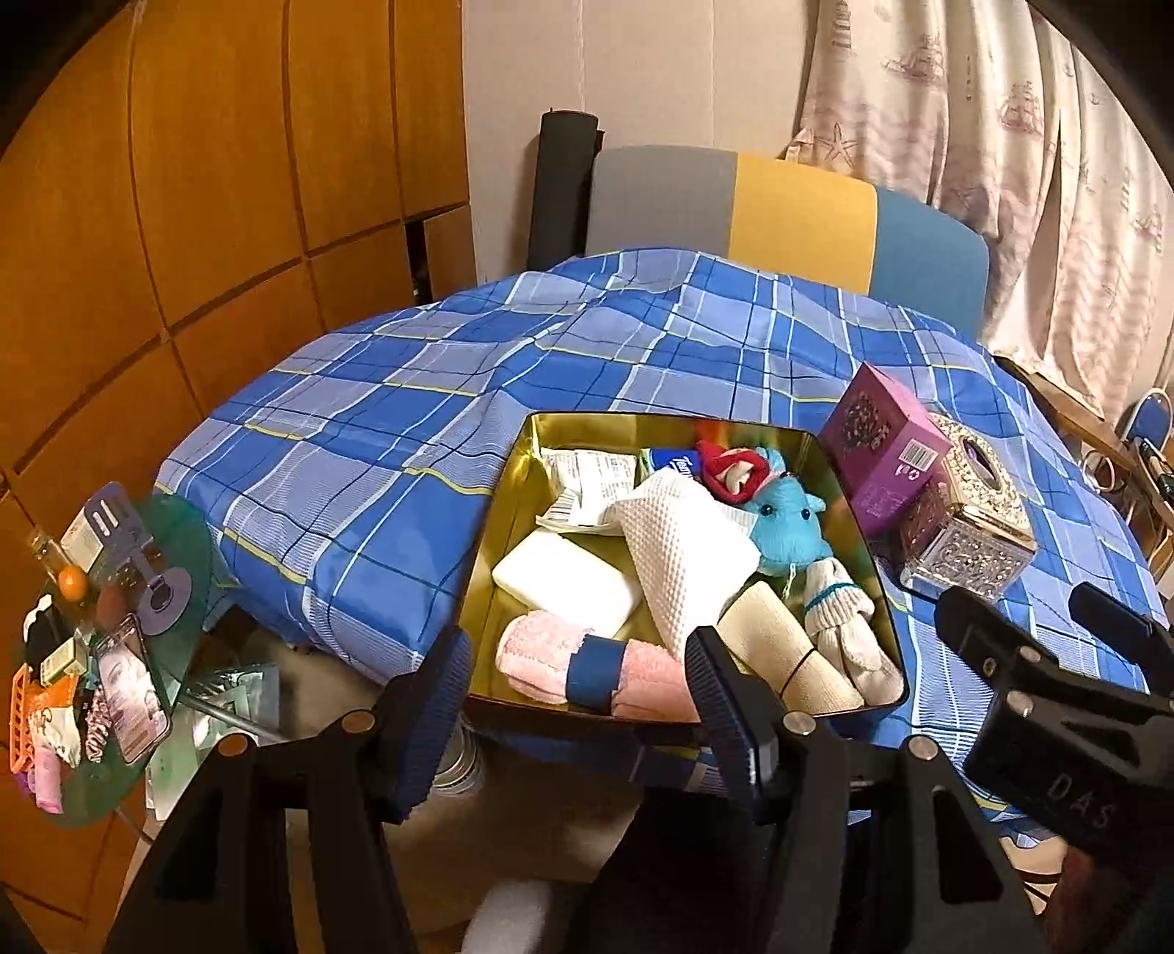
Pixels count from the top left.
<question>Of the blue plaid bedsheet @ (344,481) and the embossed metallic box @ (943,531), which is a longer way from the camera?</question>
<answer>the blue plaid bedsheet</answer>
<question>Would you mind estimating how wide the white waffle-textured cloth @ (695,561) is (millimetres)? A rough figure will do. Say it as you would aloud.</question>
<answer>ninety-seven millimetres</answer>
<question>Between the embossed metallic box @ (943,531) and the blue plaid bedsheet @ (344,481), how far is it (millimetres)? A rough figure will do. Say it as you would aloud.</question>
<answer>five hundred fifty-five millimetres</answer>
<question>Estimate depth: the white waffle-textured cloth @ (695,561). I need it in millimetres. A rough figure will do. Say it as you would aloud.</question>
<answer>two hundred sixty-four millimetres</answer>
